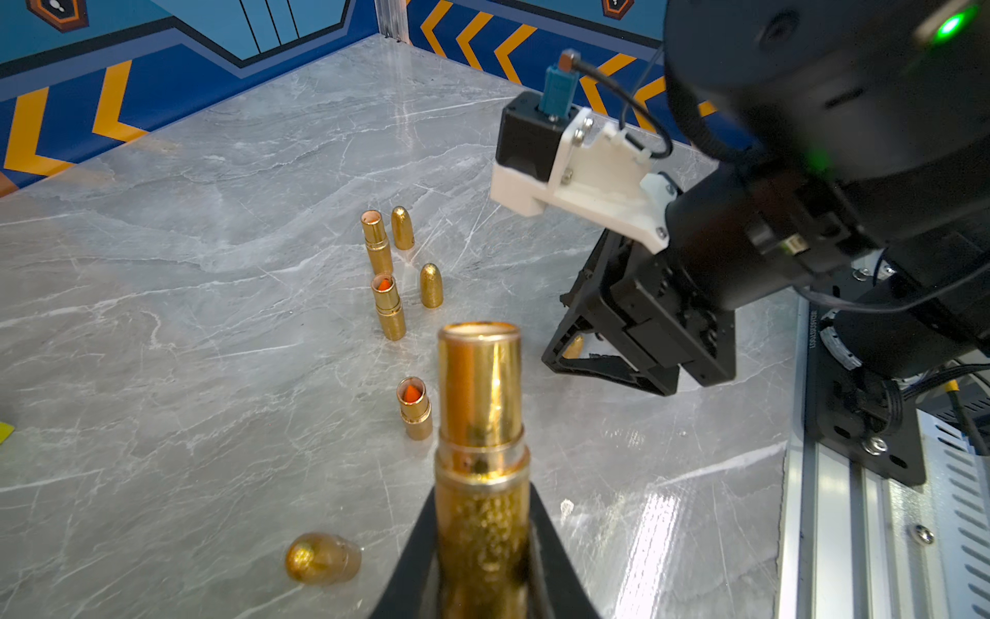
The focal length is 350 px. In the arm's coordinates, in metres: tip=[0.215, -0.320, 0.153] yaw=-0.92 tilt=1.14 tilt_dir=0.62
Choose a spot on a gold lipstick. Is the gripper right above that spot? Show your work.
Gold lipstick: pixel (479, 385)
Spot straight below the gripper: (484, 498)
Error right in the image ≈ -0.004 m
Error up in the image ≈ 0.008 m
Image right, in the arm's axes = (cos(yaw), sin(yaw)) = (cos(-0.92), sin(-0.92)) = (0.606, -0.796)
Image up, in the arm's axes = (-sin(yaw), cos(yaw)) = (0.796, 0.606)
Move = error right · image right + error up · image up = -0.004 · (0.606, -0.796) + 0.008 · (0.796, 0.606) = (0.004, 0.008) m
Goal = tip + move = (0.215, -0.320) + (0.004, 0.008) = (0.219, -0.312) m
Length of the move = √(0.004² + 0.008²) = 0.009 m
Lined up (within 0.02 m)? 0.009 < 0.02, so yes
